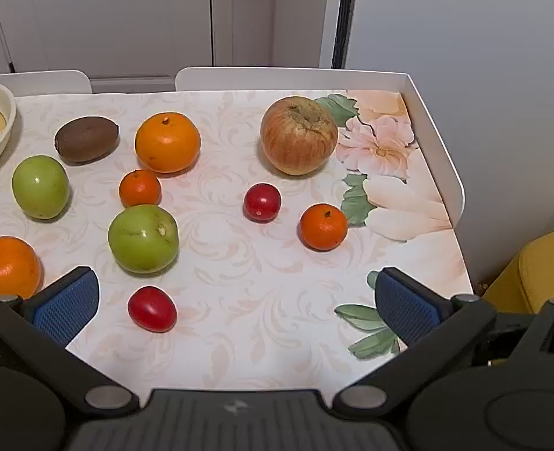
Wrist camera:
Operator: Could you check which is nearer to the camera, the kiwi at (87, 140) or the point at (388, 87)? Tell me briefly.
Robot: The closer one is the kiwi at (87, 140).
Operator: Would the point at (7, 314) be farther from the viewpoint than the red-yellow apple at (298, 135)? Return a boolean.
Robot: False
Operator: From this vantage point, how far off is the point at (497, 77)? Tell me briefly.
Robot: Approximately 0.580 m.
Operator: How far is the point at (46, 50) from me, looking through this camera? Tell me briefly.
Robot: Estimated at 1.285 m.
